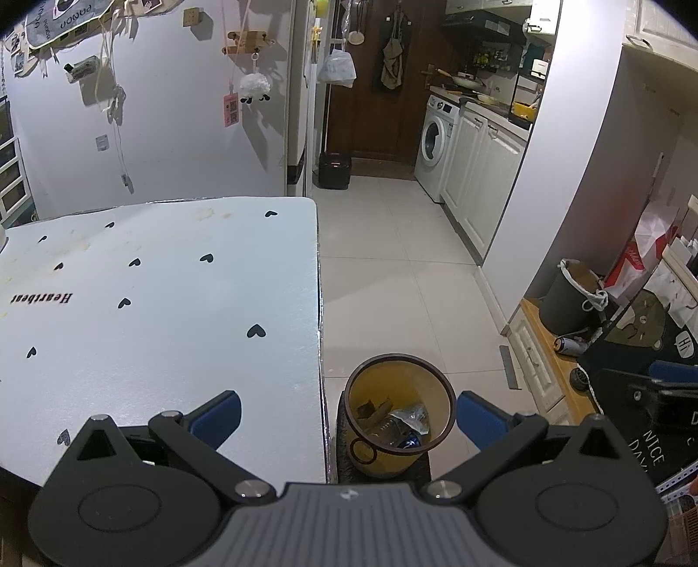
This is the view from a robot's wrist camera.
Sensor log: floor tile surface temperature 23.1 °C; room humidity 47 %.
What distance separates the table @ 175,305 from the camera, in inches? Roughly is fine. Looks like 19 inches.
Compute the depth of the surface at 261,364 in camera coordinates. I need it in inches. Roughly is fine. It's roughly 17 inches from the lens.
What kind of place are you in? A home, beside a kitchen area
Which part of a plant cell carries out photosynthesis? The chloroplast
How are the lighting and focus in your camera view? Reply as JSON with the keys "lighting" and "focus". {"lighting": "adequate indoor light, darker toward the far door", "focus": "mostly sharp"}
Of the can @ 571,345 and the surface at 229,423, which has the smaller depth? The surface at 229,423 is in front.
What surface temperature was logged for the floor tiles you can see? The floor tiles were logged at 23.1 °C.
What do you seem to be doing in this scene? I seem to be throwing something away or handling the rubbish bin near my gripper.
